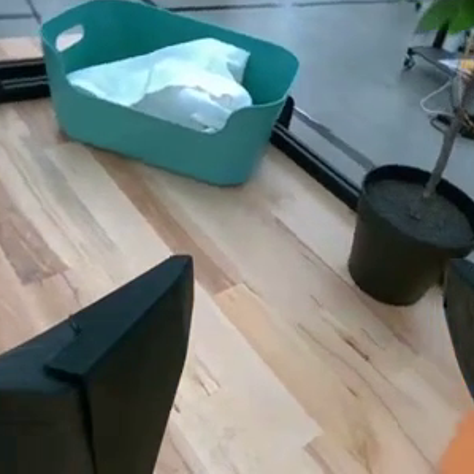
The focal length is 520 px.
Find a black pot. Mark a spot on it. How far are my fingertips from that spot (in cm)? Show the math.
Where the fingertips would meet: at (321, 279), depth ≈ 10.9 cm
Black pot: at (395, 260), depth ≈ 46.6 cm
Ahead = object depth - fingertip depth = 46.6 - 10.9 = 35.7 cm
Right of the fingertips ≈ 10.2 cm
Down from the fingertips ≈ 4.4 cm
Straight-line distance = √(ahead² + right² + down²) = √(35.7² + 10.2² + 4.4²) = 37.4 cm
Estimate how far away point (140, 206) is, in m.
0.537
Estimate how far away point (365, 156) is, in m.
2.482
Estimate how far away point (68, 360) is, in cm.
6.4
